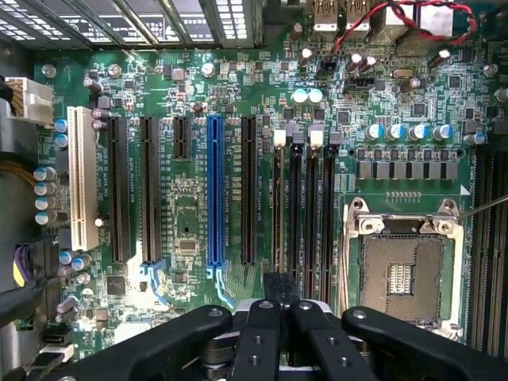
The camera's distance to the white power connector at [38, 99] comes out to 177 mm.
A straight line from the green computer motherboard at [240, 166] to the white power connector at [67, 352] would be 163 mm long.
